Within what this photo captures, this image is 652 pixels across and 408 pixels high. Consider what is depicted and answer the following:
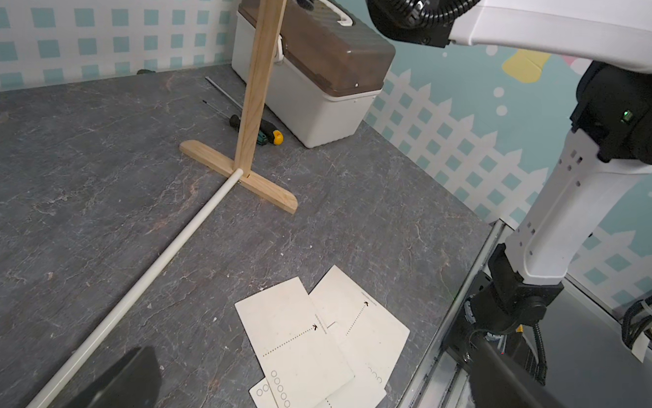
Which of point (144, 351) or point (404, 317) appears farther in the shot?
point (404, 317)

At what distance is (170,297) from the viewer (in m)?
0.40

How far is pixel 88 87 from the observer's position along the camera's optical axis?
559mm

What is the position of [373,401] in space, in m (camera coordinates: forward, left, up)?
(0.415, -0.056, -0.221)

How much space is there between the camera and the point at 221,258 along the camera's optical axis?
1.494ft

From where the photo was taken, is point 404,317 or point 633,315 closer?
point 404,317

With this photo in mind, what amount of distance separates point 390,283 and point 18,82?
704 mm

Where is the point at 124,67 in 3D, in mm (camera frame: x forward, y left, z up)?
(651, 422, 267)

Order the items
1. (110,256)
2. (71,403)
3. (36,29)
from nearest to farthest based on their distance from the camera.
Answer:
(71,403), (110,256), (36,29)

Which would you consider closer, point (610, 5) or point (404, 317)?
point (610, 5)

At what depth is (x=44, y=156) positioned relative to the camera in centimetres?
44.4

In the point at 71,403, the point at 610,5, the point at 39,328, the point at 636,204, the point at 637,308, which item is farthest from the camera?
the point at 637,308

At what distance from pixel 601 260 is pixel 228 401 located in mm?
757

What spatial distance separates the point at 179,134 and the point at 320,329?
0.40 meters

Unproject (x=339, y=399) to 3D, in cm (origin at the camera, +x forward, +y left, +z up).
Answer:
(40.0, -1.4, -21.2)

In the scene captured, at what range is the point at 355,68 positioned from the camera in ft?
1.95

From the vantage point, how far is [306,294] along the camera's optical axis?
46.9 cm

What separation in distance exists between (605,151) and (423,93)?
0.53 m

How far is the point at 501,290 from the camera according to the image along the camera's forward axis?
1.595ft

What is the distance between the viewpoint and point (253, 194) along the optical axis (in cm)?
55.5

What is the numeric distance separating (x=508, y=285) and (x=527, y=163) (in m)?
0.36

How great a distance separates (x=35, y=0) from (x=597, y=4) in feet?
2.33

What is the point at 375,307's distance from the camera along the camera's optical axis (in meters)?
0.50
